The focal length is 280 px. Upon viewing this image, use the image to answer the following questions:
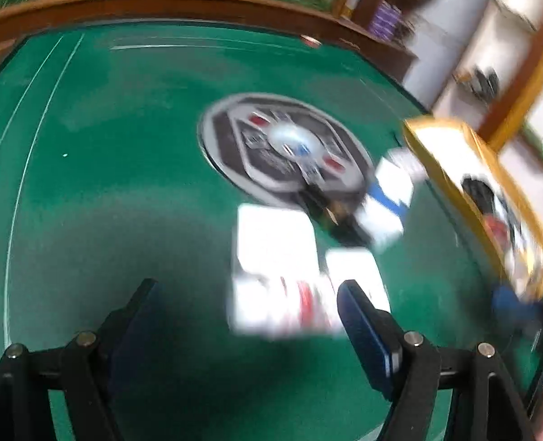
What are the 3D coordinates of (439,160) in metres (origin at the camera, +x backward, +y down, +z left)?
(-0.298, -0.071, -0.212)

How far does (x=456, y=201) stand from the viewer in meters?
0.272

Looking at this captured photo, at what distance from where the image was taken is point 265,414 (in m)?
0.126

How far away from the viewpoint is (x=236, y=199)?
0.682 ft

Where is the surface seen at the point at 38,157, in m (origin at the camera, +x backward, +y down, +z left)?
(-0.167, -0.051, 0.194)

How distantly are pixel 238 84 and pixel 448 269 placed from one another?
0.325m

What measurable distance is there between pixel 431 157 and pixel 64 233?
14.84 inches

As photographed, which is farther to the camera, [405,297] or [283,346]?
[405,297]

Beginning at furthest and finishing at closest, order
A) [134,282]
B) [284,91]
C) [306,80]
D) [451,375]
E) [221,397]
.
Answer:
[306,80] → [284,91] → [134,282] → [221,397] → [451,375]

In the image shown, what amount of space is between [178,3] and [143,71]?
2.978 ft

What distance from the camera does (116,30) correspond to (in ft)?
1.160

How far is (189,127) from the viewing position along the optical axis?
0.242 m

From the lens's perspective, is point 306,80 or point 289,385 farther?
point 306,80

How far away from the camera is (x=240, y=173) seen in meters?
0.224

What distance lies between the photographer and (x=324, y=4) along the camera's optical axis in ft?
3.596

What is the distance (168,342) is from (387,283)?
165 millimetres

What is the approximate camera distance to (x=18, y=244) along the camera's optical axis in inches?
4.97

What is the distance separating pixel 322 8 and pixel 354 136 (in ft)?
4.159

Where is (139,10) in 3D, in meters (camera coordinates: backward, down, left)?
(-0.778, -0.837, 0.512)

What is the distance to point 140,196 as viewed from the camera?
7.16 inches

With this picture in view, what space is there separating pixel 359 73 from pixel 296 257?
51.9 centimetres

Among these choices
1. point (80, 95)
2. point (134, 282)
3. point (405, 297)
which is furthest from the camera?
point (80, 95)

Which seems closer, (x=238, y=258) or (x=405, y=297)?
(x=238, y=258)
